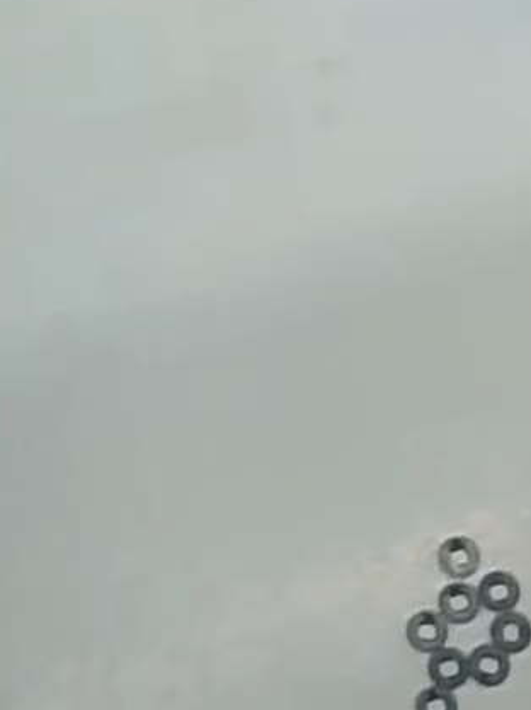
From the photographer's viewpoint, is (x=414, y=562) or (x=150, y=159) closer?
(x=414, y=562)

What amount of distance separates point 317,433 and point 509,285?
0.069 metres

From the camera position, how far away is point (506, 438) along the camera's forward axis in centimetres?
33.8

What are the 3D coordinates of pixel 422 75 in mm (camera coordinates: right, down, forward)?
(45, -78, 376)

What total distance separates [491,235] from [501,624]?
10.8cm

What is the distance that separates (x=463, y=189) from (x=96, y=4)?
11.6 centimetres

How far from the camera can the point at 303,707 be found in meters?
0.316

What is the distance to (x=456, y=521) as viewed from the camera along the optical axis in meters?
0.329

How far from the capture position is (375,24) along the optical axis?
379mm

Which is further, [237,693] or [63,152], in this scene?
[63,152]

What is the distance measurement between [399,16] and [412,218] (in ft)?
0.203

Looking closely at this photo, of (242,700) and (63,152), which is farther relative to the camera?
(63,152)

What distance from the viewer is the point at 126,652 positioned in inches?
12.62

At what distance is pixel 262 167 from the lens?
0.362 meters

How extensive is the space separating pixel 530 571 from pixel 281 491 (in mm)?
67

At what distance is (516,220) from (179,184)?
0.306 ft

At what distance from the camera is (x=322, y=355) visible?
34.5cm

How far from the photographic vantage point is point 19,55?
37.1 cm

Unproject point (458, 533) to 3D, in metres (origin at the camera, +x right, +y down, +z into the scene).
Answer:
(0.050, 0.046, 0.328)

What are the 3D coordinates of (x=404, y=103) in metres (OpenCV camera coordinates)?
(0.039, -0.070, 0.372)

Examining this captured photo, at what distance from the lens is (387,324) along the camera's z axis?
350 millimetres
